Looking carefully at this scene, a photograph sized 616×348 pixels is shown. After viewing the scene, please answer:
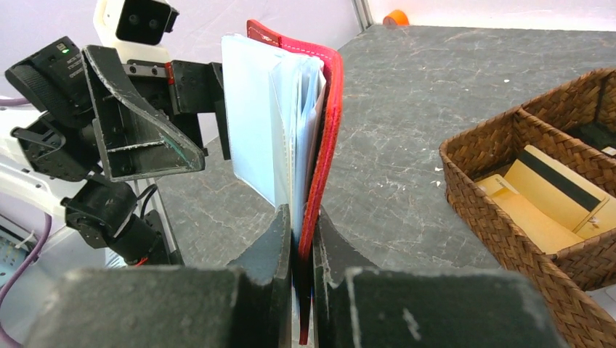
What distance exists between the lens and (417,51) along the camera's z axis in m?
0.655

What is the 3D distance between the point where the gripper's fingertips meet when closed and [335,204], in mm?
294

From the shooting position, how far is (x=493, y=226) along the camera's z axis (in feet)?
0.897

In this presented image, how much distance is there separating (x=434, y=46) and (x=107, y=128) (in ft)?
2.041

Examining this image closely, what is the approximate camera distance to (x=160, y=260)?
1.627ft

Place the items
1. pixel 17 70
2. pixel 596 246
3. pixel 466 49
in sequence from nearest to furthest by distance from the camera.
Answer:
pixel 596 246
pixel 17 70
pixel 466 49

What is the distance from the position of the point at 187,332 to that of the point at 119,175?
242mm

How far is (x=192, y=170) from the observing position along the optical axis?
0.698 feet

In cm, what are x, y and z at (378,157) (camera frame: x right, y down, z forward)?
(10.7, -2.6, 47.1)

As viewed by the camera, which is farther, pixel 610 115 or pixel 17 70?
pixel 610 115

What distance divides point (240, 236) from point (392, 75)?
0.429 metres

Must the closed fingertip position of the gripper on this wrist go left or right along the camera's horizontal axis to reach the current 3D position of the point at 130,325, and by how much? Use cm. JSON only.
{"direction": "left", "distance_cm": 1.6}

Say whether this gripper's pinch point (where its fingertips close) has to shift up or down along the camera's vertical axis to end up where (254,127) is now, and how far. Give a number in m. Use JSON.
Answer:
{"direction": "up", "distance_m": 0.044}

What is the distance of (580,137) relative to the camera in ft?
1.109

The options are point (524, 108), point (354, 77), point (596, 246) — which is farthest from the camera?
point (354, 77)

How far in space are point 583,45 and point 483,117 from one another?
198 millimetres

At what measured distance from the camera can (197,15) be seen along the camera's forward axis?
0.698m

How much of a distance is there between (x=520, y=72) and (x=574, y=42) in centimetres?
9.5

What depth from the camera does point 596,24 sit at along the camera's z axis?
487 mm

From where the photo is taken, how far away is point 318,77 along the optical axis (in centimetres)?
10.0

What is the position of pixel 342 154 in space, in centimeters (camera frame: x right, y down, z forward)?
(5.9, -3.4, 51.1)

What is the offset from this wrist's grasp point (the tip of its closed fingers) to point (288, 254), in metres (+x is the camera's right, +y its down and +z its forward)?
(-0.004, 0.006, -0.062)

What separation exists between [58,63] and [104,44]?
4.9cm

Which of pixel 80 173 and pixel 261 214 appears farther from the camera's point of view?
pixel 261 214

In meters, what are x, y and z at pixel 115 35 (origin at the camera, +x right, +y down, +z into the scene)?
(-0.159, -0.117, 0.260)

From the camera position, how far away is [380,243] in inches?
14.38

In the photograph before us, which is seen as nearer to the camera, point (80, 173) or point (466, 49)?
point (80, 173)
